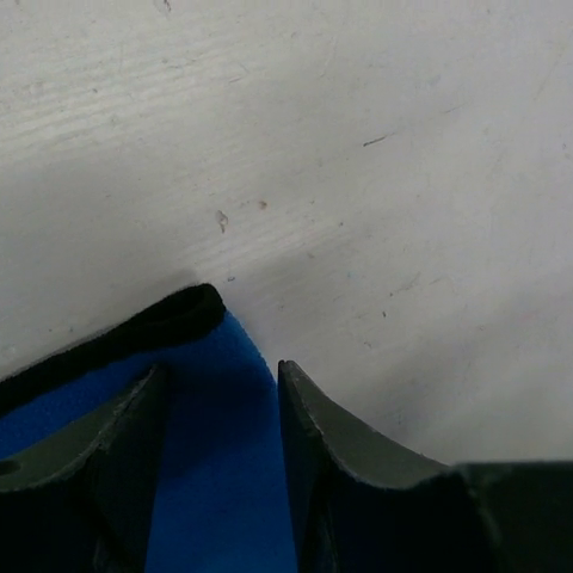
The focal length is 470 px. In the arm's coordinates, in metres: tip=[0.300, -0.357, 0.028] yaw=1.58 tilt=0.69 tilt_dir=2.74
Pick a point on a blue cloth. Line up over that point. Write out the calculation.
Blue cloth: at (222, 513)
Where the gripper would land: (218, 359)
Error right in the image ≈ 0.001 m
Error up in the image ≈ -0.060 m
Image right, in the arm's axes = (cos(yaw), sin(yaw)) = (cos(1.58), sin(1.58)) = (-0.009, 1.000)
Image up, in the arm's axes = (-sin(yaw), cos(yaw)) = (-1.000, -0.009)
Move = error right × image right + error up × image up = 0.001 × (-0.009, 1.000) + (-0.060) × (-1.000, -0.009) = (0.060, 0.002) m
Goal = tip + move = (0.300, -0.357) + (0.060, 0.002) = (0.360, -0.355) m
Length of the move = √(0.060² + 0.002²) = 0.060 m
Already lined up (within 0.02 m)? 0.060 ≥ 0.02, so no
